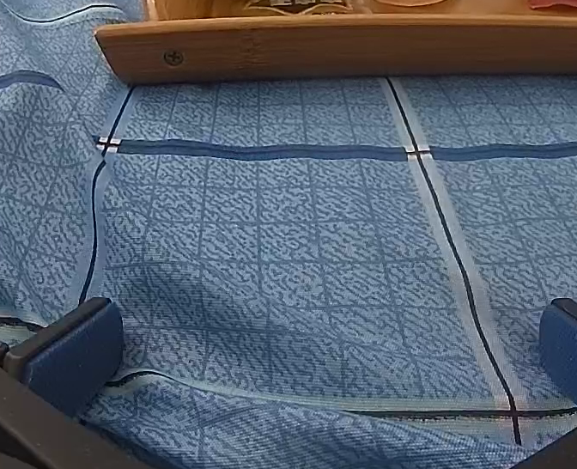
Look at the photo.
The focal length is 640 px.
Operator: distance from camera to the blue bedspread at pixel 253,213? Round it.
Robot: The camera sees the blue bedspread at pixel 253,213 at a depth of 19 cm.
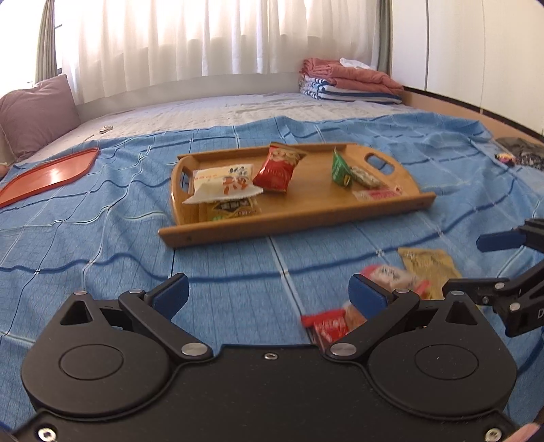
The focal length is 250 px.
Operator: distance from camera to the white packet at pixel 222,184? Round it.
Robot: The camera sees the white packet at pixel 222,184 at a depth of 30 cm.
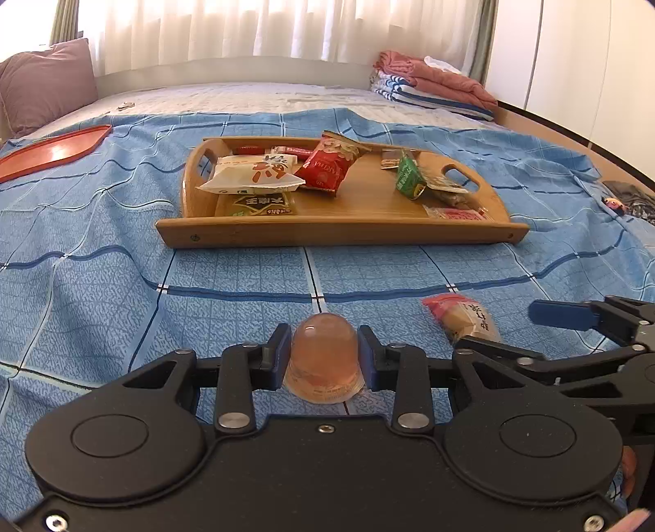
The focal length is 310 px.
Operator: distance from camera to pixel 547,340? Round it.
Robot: The camera sees pixel 547,340 at a depth of 19 cm.
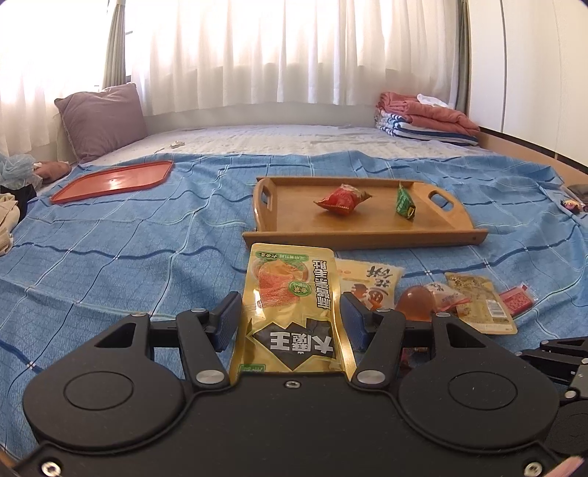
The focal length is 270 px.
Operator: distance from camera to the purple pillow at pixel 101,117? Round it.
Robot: The camera sees the purple pillow at pixel 101,117 at a depth of 108 cm.
